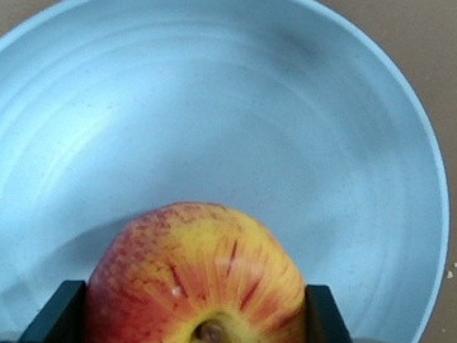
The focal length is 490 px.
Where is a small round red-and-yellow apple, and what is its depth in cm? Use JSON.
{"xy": [194, 337], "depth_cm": 12.9}
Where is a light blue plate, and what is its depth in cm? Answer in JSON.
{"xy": [152, 92], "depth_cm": 17.9}
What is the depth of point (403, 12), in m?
0.20
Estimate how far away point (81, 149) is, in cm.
17.8
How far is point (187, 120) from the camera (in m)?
0.18
